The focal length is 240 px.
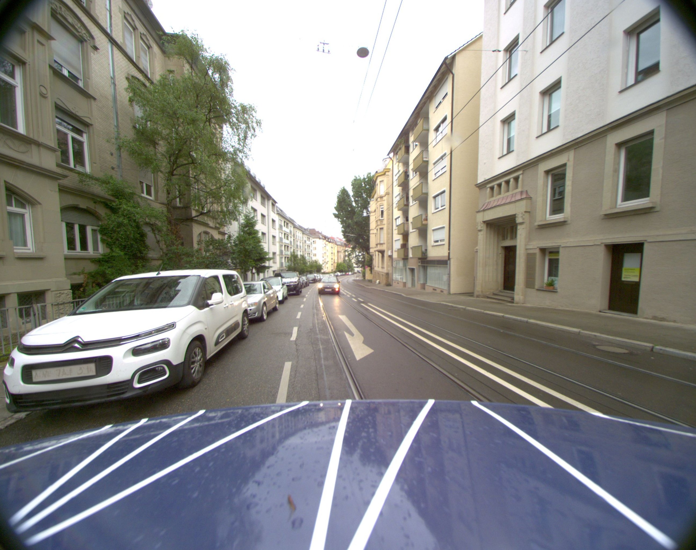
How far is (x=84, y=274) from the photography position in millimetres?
9890

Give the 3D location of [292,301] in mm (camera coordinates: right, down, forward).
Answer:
(-3629, 1527, 15637)

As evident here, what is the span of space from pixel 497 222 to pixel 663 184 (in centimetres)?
587

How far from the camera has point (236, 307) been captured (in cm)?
567

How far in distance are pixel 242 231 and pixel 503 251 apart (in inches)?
1012

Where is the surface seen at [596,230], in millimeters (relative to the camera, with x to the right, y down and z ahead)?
(8353, -1598, 8271)

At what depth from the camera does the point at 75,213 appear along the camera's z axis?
967cm

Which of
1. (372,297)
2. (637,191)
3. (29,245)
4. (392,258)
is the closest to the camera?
(29,245)

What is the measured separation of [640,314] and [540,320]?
2.45 metres

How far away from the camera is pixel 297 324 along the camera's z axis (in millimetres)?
8307

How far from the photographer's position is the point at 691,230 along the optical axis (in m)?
6.21

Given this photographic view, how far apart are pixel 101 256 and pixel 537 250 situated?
18805mm

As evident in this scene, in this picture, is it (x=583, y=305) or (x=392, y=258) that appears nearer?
(x=583, y=305)

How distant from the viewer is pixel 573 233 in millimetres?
8971

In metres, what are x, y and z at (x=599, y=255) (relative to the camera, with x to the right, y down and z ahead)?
(8.30, -0.73, 8.10)

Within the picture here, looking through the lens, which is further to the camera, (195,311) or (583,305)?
(583,305)

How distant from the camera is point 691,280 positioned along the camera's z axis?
6165 mm

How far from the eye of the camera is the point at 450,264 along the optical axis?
17.2 metres

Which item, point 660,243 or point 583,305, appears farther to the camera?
point 583,305

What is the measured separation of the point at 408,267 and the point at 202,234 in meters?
18.5

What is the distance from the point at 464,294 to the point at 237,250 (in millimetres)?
15389

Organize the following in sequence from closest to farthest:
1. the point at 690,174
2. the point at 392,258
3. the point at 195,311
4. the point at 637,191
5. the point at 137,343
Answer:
the point at 137,343
the point at 195,311
the point at 690,174
the point at 637,191
the point at 392,258

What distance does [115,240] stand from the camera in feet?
36.7
